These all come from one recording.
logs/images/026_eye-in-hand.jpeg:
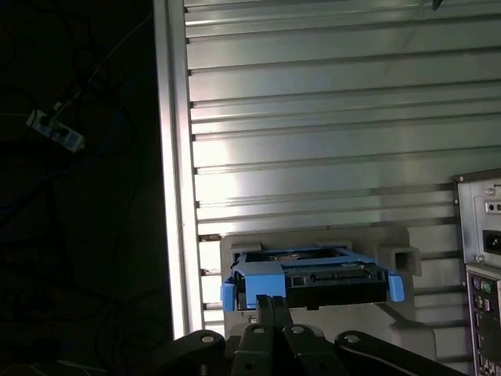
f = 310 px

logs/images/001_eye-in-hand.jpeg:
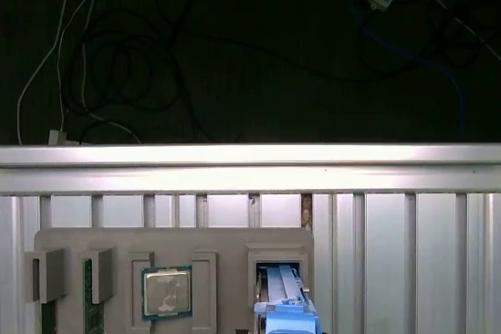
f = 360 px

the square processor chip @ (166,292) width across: 3.4 centimetres.
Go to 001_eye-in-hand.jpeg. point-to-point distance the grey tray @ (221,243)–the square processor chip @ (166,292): 5.2 centimetres.
